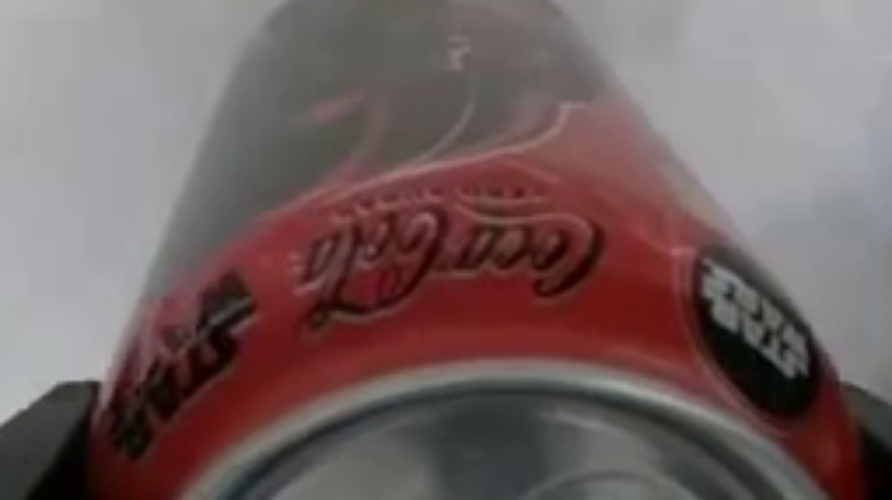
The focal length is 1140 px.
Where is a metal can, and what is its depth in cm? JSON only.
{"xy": [477, 452], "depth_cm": 7.2}
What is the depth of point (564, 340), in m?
0.07
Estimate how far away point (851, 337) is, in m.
0.20
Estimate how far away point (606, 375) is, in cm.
7.0
